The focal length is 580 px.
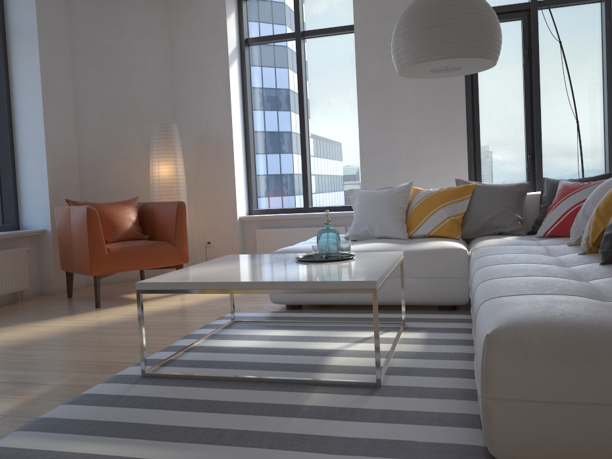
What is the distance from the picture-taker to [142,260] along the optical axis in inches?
185

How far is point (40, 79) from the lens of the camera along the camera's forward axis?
5168 mm

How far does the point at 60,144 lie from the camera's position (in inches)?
213

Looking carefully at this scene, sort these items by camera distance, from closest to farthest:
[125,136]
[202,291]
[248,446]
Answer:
[248,446]
[202,291]
[125,136]

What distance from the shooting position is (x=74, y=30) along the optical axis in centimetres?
559

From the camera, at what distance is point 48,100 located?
207 inches

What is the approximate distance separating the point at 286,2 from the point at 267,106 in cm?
110

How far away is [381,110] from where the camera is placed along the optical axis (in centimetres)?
555

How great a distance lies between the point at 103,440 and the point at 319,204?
4479 millimetres

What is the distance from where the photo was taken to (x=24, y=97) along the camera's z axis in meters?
5.23

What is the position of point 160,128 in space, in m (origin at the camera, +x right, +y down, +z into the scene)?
(-1.40, -0.97, 5.57)

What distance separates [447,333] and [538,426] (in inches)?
63.9

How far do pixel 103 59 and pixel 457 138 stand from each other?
11.6ft

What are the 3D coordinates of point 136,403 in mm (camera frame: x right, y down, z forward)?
(-670, 687, 2304)

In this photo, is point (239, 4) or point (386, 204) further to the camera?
point (239, 4)

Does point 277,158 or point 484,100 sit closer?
point 484,100

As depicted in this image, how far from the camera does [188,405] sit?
7.40ft

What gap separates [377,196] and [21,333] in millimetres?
2666

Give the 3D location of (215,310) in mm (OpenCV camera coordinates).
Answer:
(-650, 581, 4208)

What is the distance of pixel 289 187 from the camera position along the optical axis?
20.8 ft

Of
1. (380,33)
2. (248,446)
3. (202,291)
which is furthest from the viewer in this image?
(380,33)

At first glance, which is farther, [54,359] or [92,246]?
[92,246]

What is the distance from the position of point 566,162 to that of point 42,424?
16.6 feet
